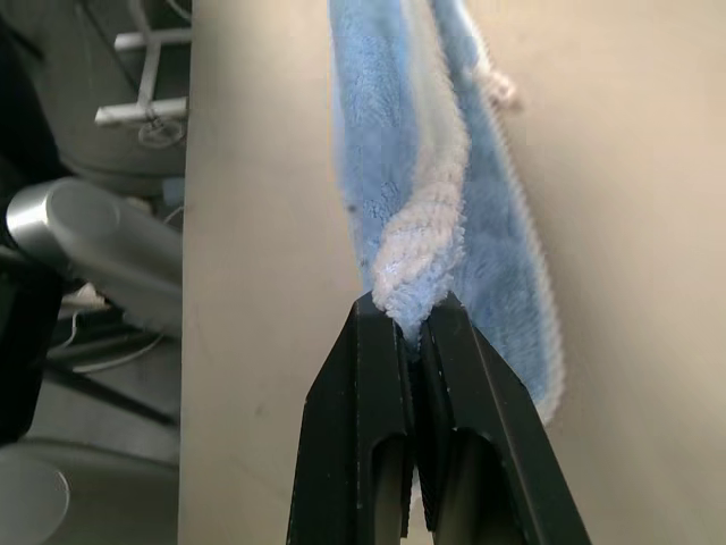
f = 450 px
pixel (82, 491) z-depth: 12.0 inches
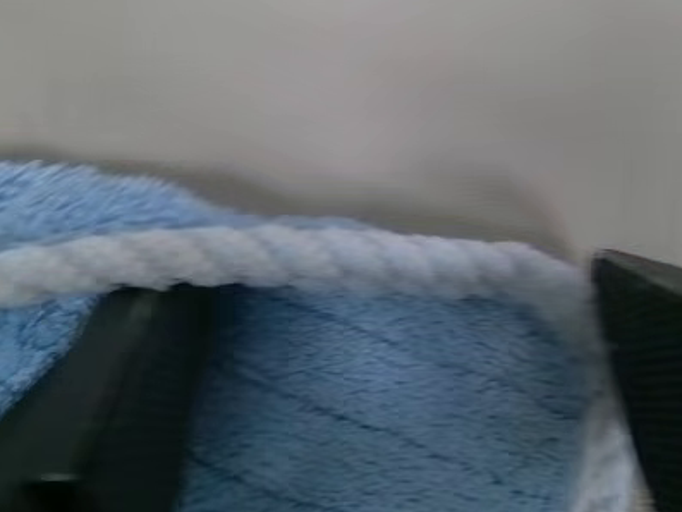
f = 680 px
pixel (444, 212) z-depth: 4.1 inches
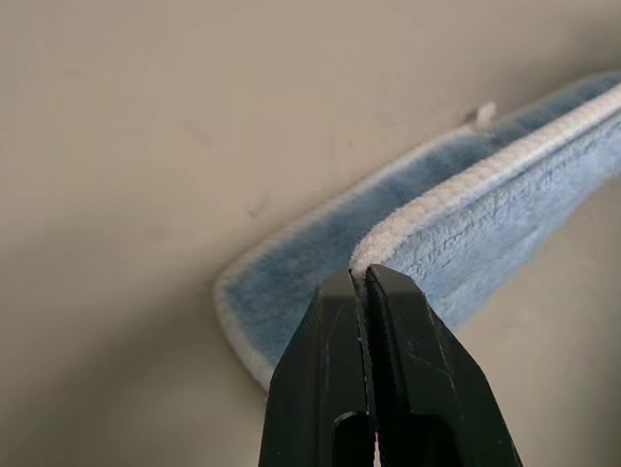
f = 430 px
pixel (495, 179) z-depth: 4.5 inches
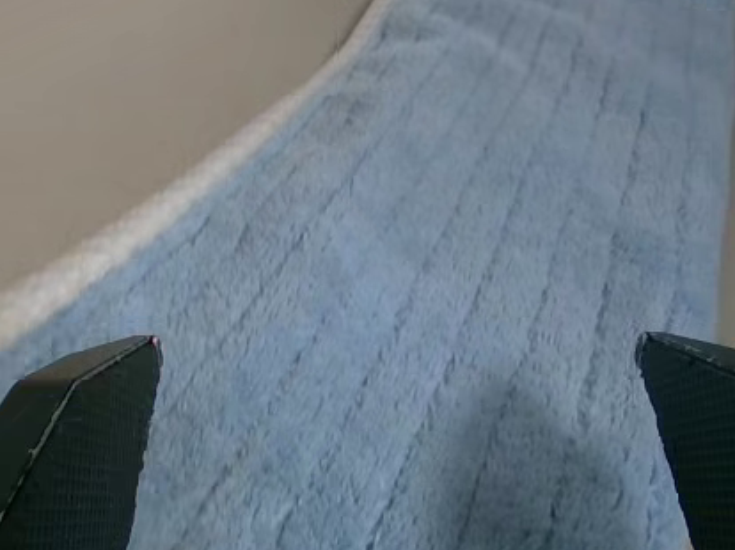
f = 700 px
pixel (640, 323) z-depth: 5.5 inches
